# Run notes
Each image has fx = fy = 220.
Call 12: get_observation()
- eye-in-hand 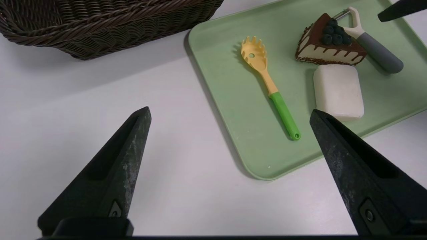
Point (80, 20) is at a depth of 23 cm.
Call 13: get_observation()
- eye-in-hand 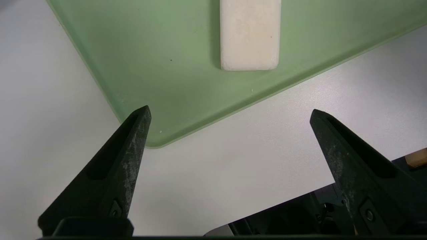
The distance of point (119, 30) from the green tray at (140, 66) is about 5 cm.
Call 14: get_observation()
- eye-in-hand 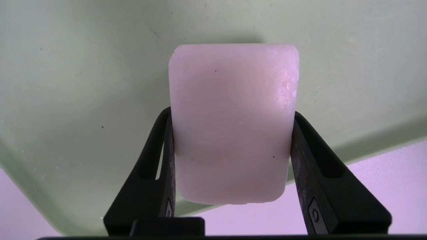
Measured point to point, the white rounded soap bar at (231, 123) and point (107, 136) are 10 cm apart.
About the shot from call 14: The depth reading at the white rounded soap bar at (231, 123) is 11 cm.
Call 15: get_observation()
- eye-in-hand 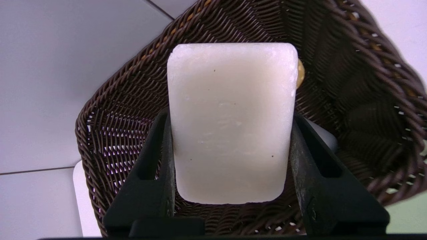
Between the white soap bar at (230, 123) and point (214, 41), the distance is 14 cm.
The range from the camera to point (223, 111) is 11 cm.
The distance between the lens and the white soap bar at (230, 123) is 11 cm.
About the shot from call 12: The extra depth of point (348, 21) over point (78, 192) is 31 cm.
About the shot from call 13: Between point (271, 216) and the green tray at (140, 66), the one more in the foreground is the green tray at (140, 66).
